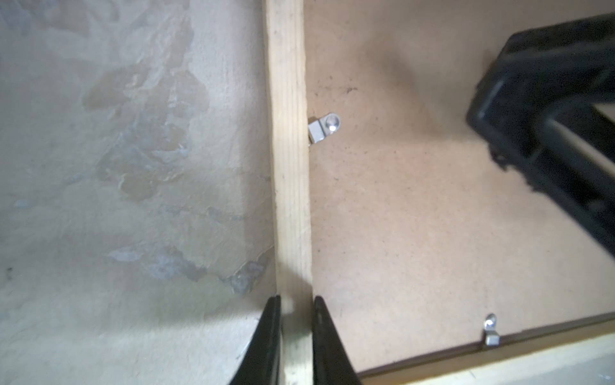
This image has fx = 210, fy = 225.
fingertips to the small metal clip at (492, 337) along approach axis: 1.4 cm
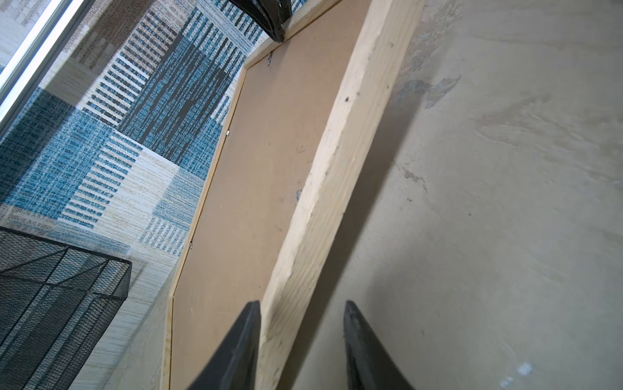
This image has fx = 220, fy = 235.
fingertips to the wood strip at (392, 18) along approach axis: 6.1 cm
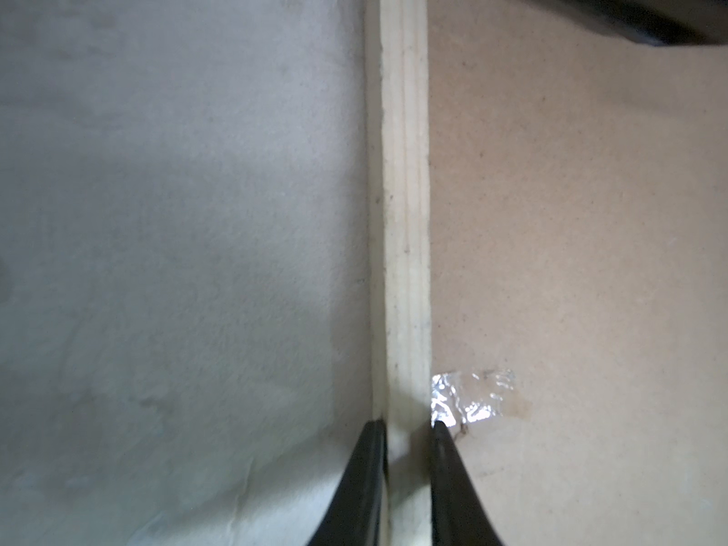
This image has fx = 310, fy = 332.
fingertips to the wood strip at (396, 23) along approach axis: 4.5 cm
